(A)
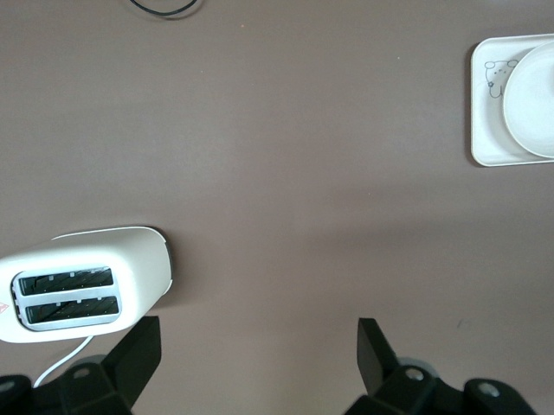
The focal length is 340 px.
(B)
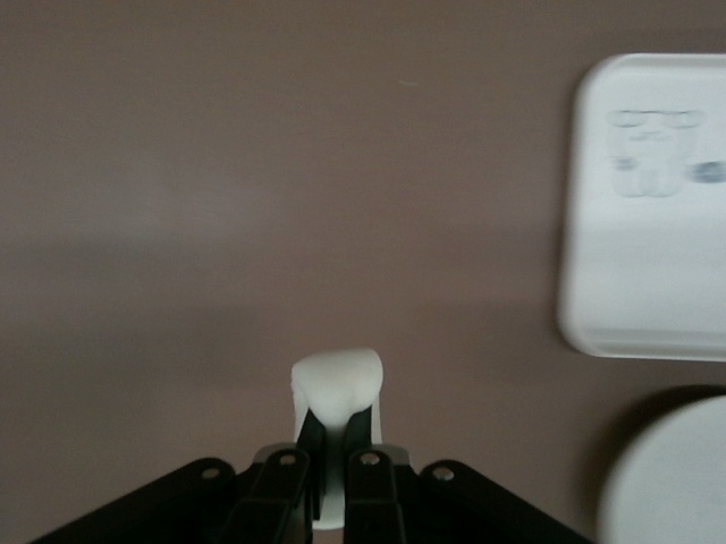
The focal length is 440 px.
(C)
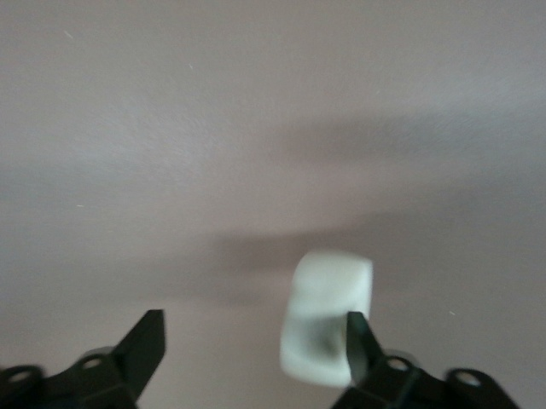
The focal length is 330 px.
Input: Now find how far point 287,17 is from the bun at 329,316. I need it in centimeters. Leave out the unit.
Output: 20.2
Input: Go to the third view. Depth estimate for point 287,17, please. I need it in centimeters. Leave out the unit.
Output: 23.2
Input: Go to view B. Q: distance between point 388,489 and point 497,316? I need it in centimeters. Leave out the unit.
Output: 26.0
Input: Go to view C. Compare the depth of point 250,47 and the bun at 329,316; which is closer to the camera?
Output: bun at 329,316
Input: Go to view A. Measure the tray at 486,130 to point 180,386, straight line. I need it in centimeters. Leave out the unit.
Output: 75.6
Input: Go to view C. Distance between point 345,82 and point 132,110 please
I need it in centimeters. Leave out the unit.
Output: 15.9
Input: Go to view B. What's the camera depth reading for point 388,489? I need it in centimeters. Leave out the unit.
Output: 10.4
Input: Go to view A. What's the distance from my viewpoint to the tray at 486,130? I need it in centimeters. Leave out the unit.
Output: 60.4
